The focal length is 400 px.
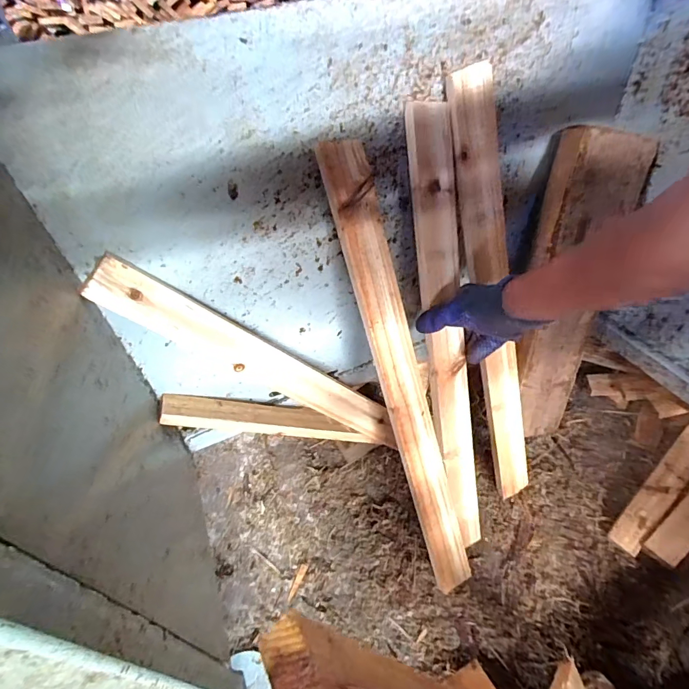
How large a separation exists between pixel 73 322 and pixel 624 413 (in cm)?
89.6

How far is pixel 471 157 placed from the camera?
47.7cm

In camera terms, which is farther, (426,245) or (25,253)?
(426,245)

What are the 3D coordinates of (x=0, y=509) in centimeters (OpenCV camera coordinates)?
(-16.8, 8.1, 19.7)

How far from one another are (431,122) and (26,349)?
0.434 meters

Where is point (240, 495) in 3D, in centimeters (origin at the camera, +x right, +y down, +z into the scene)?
(-18.8, 27.3, 72.9)

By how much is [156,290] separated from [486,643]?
625 millimetres

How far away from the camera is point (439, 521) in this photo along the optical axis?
565 millimetres

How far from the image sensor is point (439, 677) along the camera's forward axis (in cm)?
52.4

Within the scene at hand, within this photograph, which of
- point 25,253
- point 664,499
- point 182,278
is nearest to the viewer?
point 25,253

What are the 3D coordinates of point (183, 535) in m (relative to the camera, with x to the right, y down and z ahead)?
(-0.261, 0.309, 0.654)

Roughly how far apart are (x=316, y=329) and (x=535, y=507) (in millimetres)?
464

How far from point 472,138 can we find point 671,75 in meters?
0.296

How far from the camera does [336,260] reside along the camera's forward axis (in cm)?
54.7

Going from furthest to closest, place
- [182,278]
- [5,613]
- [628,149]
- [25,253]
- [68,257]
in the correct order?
[628,149] → [182,278] → [68,257] → [25,253] → [5,613]

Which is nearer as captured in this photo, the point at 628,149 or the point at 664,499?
the point at 628,149

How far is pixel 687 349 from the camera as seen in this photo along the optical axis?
625mm

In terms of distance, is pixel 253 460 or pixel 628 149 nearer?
pixel 628 149

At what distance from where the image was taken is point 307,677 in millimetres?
131

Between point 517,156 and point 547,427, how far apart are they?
0.463 meters

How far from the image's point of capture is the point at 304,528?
26.85 inches

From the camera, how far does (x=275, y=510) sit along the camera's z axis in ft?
2.307

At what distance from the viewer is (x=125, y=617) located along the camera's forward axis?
27.1 cm
